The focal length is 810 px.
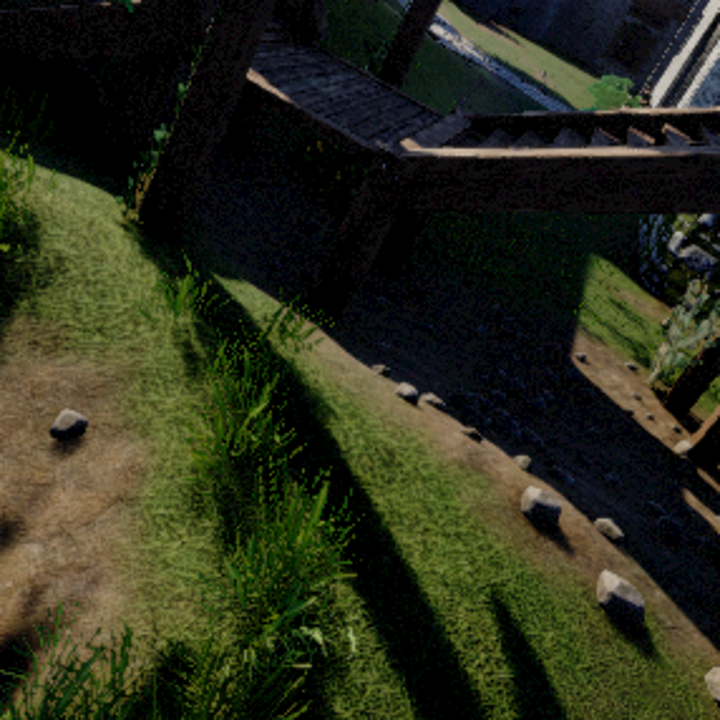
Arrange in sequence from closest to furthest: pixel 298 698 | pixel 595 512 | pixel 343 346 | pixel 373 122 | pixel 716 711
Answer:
pixel 298 698
pixel 716 711
pixel 595 512
pixel 343 346
pixel 373 122

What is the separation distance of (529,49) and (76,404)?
44409mm

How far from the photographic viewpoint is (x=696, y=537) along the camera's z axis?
817cm

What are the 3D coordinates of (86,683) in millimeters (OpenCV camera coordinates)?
(-1272, 1484, 3935)

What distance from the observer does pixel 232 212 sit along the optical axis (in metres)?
9.50

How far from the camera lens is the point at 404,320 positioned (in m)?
9.97

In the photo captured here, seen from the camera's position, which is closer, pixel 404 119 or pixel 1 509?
pixel 1 509

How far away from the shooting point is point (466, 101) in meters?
23.2

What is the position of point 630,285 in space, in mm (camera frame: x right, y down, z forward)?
(5547, -1578, 16424)

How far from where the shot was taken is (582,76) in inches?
1734

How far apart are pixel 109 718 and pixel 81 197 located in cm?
430

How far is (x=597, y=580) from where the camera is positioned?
5.82 meters

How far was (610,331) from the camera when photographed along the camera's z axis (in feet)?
45.4

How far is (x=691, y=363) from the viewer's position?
38.2 ft

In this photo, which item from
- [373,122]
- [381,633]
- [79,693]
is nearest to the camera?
[79,693]

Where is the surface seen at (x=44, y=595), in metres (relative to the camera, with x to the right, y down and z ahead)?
(-1.60, 1.17, 4.24)

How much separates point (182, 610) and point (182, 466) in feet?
3.09

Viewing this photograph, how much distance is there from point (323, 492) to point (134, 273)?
264 centimetres

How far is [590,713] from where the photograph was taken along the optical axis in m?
4.91

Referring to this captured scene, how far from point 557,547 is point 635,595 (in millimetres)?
588

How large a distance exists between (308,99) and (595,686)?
586cm

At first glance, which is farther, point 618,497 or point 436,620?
point 618,497

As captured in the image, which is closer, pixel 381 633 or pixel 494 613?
pixel 381 633
